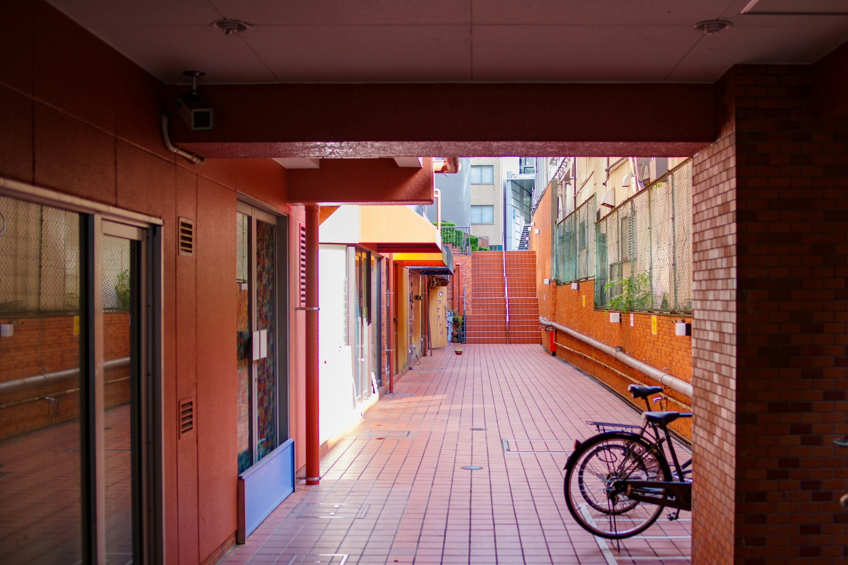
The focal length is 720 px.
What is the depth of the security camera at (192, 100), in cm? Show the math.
Edges: (189, 70), (199, 131)
Actual span ≈ 32.6 cm
Span in pixels = √((199 - 189)² + (131 - 70)²) = 62 px
Depth = focal length × actual span / span in pixels = 720 × 32.6 / 62 = 378.6 cm
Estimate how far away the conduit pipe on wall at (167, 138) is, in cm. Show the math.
Edges: (160, 115), (201, 164)
Actual span ≈ 33.8 cm
Span in pixels = √((201 - 160)² + (164 - 115)²) = 64 px
Depth = focal length × actual span / span in pixels = 720 × 33.8 / 64 = 380.2 cm
